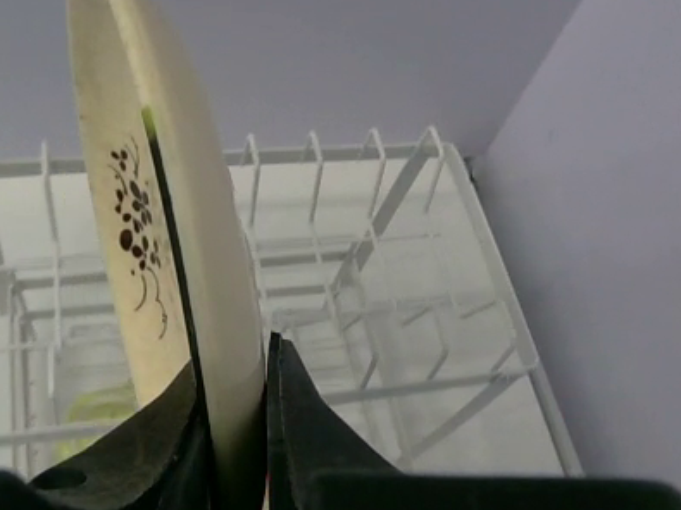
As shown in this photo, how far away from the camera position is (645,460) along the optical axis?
58.6 cm

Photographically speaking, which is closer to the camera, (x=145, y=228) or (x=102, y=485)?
(x=102, y=485)

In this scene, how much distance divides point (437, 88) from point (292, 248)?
210 millimetres

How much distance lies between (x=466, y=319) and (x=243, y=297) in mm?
571

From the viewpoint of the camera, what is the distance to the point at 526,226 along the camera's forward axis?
72.0 centimetres

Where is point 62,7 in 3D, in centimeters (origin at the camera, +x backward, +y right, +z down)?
(-48.7, -20.6, -18.4)

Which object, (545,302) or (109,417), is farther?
(545,302)

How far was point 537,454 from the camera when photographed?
0.611 meters

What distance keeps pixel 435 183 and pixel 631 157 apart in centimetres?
20.5

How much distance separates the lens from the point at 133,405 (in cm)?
39.3

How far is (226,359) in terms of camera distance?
10.7cm

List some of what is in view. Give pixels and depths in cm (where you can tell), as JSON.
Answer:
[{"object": "cream plate", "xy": [138, 204], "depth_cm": 21.3}, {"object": "upright prongs", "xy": [311, 154]}]

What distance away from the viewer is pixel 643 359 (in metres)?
0.580

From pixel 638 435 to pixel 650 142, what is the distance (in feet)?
0.799

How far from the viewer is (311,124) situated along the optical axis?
26.48 inches

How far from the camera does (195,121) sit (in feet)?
0.389

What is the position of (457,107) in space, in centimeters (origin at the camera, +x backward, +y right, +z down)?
(-70.5, 11.7, -14.9)

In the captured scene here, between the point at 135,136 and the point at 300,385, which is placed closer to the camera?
the point at 300,385
